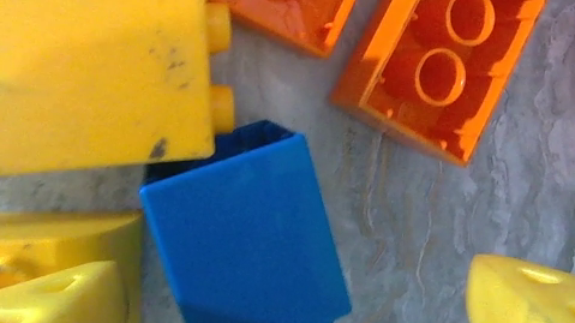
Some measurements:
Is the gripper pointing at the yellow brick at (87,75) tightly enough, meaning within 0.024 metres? Nope.
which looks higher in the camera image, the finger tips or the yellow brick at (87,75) The yellow brick at (87,75).
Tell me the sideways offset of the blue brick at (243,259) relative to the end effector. Left 1.0 centimetres.
